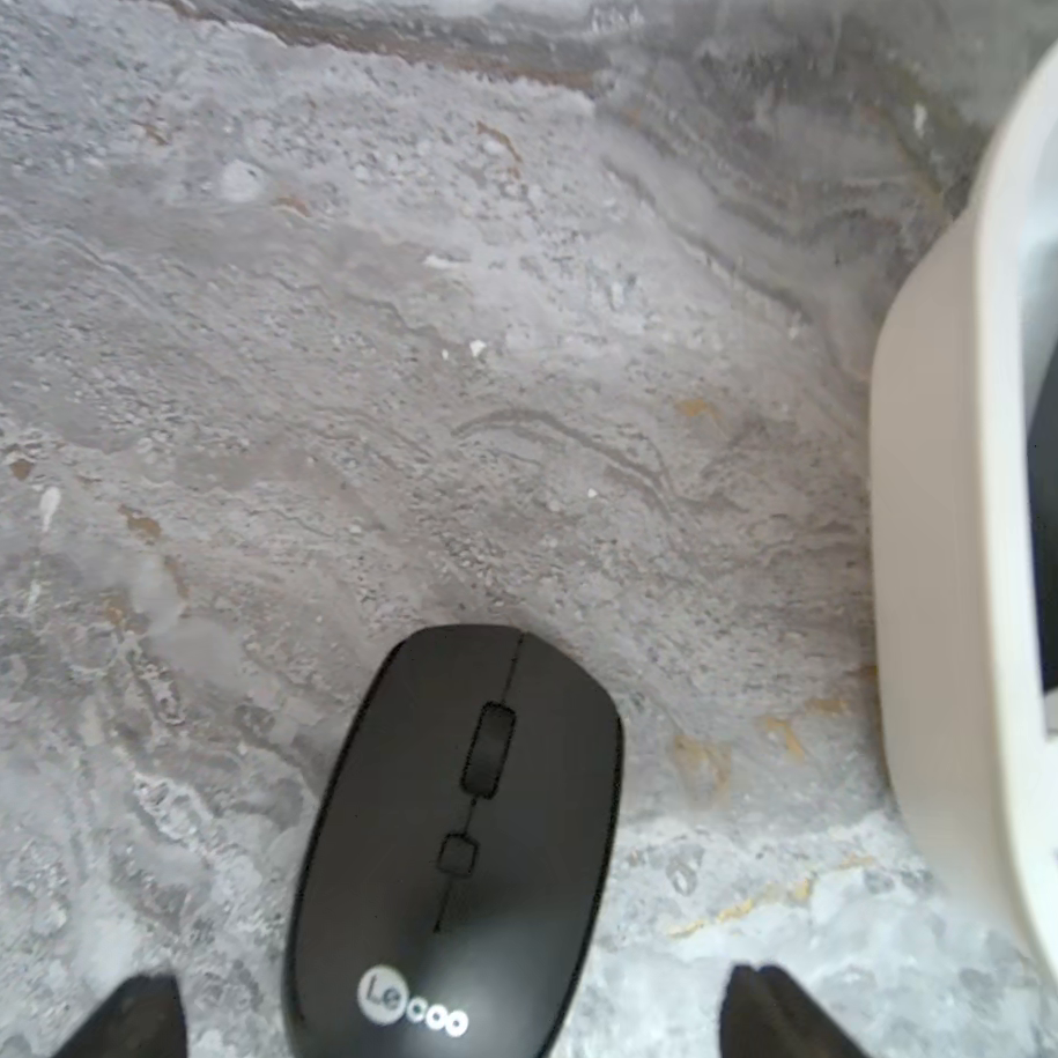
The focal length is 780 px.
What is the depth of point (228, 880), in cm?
17.4
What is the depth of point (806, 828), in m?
0.166
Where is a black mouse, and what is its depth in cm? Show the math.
Location: (467, 818)
Edge pixels: (309, 847), (594, 918)
Apparent span = sqrt((594 - 309)^2 + (918 - 847)^2) = 294 px
True span ≈ 5.5 cm
Distance from the camera = focal length * true span / apparent span = 780 * 5.5 / 294 = 14.6 cm
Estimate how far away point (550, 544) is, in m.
0.175
